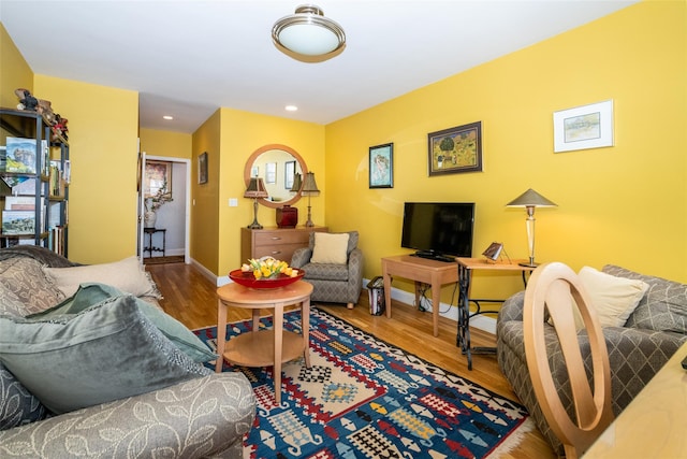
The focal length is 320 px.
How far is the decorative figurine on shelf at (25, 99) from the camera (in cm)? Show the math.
Endpoints: (17, 106), (39, 106)
Real size ≈ 16.0 cm
Size in pixels = 39 − 17 = 22 px
Distance from the camera = focal length × real size ÷ size in pixels = 320 × 16.0 ÷ 22 = 232.7 cm
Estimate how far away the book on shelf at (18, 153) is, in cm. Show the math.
Endpoints: (20, 137), (20, 173)
Real size ≈ 25.3 cm
Size in pixels = 173 − 137 = 36 px
Distance from the camera = focal length × real size ÷ size in pixels = 320 × 25.3 ÷ 36 = 224.9 cm
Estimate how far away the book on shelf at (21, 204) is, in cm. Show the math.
Endpoints: (4, 203), (35, 203)
Real size ≈ 22.9 cm
Size in pixels = 35 − 4 = 31 px
Distance from the camera = focal length × real size ÷ size in pixels = 320 × 22.9 ÷ 31 = 236.4 cm
